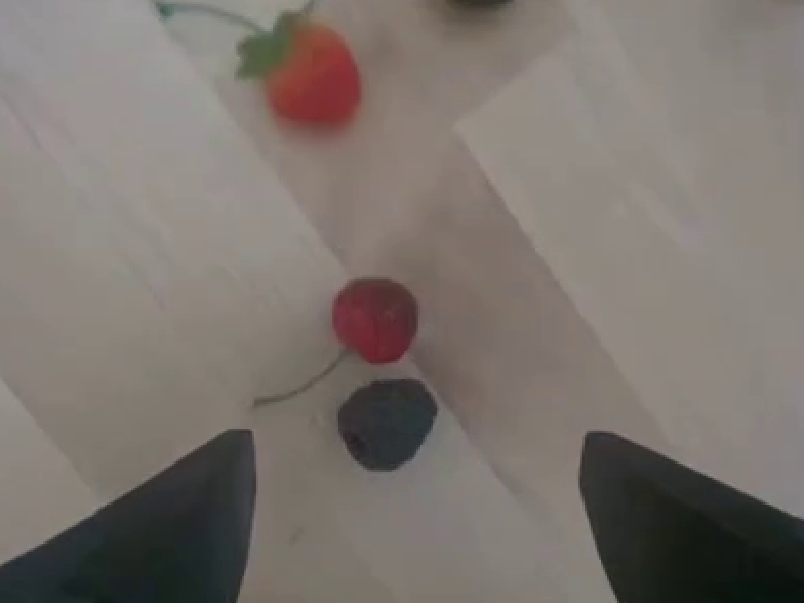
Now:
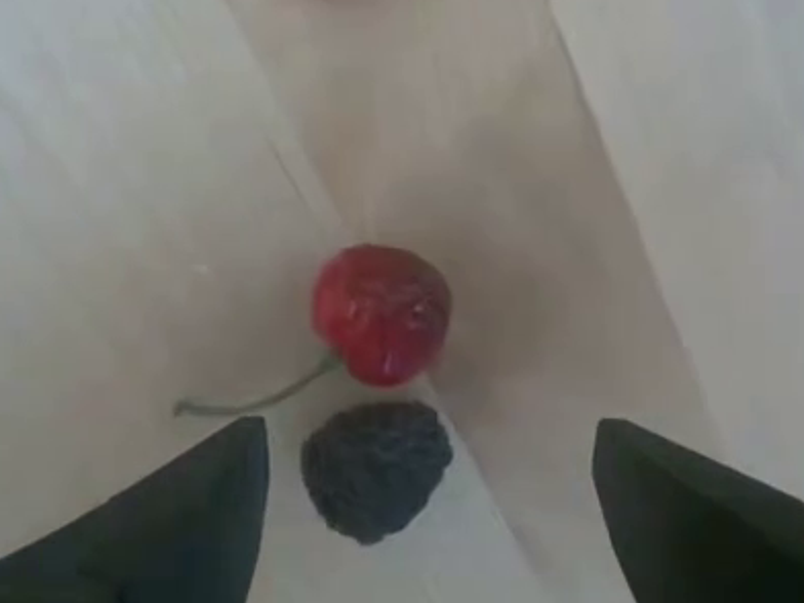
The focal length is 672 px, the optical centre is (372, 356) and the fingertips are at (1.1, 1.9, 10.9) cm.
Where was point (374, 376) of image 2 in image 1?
[374, 356]
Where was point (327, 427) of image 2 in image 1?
[350, 398]
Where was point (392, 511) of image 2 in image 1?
[399, 452]
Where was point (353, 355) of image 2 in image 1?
[360, 345]
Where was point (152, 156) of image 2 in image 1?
[222, 240]
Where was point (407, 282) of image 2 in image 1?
[388, 296]
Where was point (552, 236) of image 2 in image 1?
[484, 266]
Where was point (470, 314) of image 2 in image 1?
[438, 319]
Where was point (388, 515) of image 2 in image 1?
[396, 454]
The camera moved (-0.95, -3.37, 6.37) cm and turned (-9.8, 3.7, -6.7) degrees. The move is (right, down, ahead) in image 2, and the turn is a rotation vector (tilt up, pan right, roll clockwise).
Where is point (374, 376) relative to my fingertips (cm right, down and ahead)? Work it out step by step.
Match in image 1: (374, 356)
Lens distortion: small
Without the rotation = (374, 356) rotated by (9.8, -3.7, 6.7) degrees = (337, 238)
Disparity in y = 238 − 376 = -138 px
Pixels from centre = 238 − 356 = -118 px
Depth = (focal length × move down − pixels from centre × move ahead) ÷ disparity = (672 × (-3.37) − (-118) × 6.37) ÷ (-138) = (-2264.64 − (-751.66)) ÷ (-138) = -1512.98 ÷ (-138) = 11.0 cm
Right of the camera = (x − centre x) × depth ÷ focal length = (374 − 372) × 11.0 ÷ 672 = 0.0 cm
Down from the camera = (y − centre y) × depth ÷ focal length = (376 − 356) × 11.0 ÷ 672 = 0.3 cm
Offset = (right, down, depth) − fingertips = (0.0, 0.3, 11.0) − (1.1, 1.9, 10.9) = (-1.1, -1.6, 0.1) cm
Between the fingers? maybe
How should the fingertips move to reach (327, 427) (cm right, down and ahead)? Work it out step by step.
Match in image 1: (350, 398)
Lens distortion: small
Without the rotation = (350, 398) rotated by (9.8, -3.7, 6.7) degrees = (308, 277)
Disparity in y = 277 − 427 = -150 px
Pixels from centre = 277 − 356 = -79 px
Depth = (focal length × move down − pixels from centre × move ahead) ÷ disparity = (672 × (-3.37) − (-79) × 6.37) ÷ (-150) = (-2264.64 − (-503.23)) ÷ (-150) = -1761.41 ÷ (-150) = 11.7 cm
Right of the camera = (x − centre x) × depth ÷ focal length = (327 − 372) × 11.7 ÷ 672 = -0.8 cm
Down from the camera = (y − centre y) × depth ÷ focal length = (427 − 356) × 11.7 ÷ 672 = 1.2 cm
Offset = (right, down, depth) − fingertips = (-0.8, 1.2, 11.7) − (1.1, 1.9, 10.9) = (-1.9, -0.7, 0.8) cm
Between the fingers? maybe
